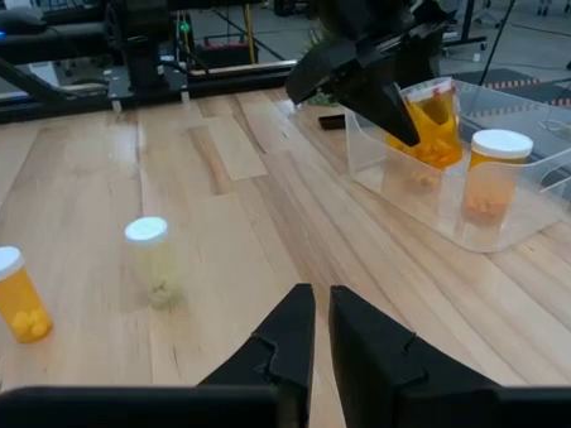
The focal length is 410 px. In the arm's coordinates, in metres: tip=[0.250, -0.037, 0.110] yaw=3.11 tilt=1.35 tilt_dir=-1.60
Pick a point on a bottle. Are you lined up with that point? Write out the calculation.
Bottle: pixel (430, 126)
Where the gripper would land, going straight down: below the picture
Error right in the picture ≈ 0.110 m
Error up in the picture ≈ 0.256 m
Picture right, in the arm's axes = (cos(yaw), sin(yaw)) = (cos(3.11), sin(3.11)) = (-1.000, 0.032)
Picture up, in the arm's axes = (-sin(yaw), cos(yaw)) = (-0.032, -1.000)
Move = error right × picture right + error up × picture up = 0.110 × (-1.000, 0.032) + 0.256 × (-0.032, -1.000) = (-0.118, -0.252) m
Target = tip + move = (0.250, -0.037) + (-0.118, -0.252) = (0.132, -0.289) m
Distance to move = √((-0.118)² + (-0.252)²) = 0.278 m
Lined up (within 0.02 m)? 0.278 ≥ 0.02, so no
